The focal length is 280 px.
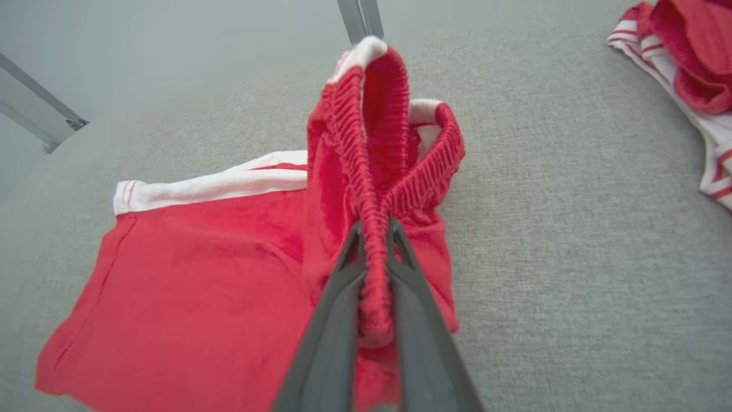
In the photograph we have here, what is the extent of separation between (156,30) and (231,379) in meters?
0.806

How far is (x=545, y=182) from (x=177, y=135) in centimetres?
35.8

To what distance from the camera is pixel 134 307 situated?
187 millimetres

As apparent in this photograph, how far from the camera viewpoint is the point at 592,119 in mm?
180

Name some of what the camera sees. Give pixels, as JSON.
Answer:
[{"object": "waistband", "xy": [372, 189]}]

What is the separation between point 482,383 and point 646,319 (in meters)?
0.078

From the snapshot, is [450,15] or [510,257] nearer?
[510,257]

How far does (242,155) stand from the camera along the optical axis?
254mm

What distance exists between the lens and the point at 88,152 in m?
0.372

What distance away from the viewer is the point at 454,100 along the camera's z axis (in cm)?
22.1

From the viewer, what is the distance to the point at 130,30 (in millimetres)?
635

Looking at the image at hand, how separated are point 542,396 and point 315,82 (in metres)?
0.305

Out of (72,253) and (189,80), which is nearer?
(72,253)

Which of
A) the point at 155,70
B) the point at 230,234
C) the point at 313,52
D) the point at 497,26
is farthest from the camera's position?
the point at 155,70

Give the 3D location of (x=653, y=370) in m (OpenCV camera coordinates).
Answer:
(0.120, 0.069, 0.110)

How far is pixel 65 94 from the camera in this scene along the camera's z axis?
822 millimetres

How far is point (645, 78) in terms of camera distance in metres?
0.189

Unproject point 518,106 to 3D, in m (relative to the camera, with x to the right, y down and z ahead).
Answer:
(0.111, -0.071, 0.202)
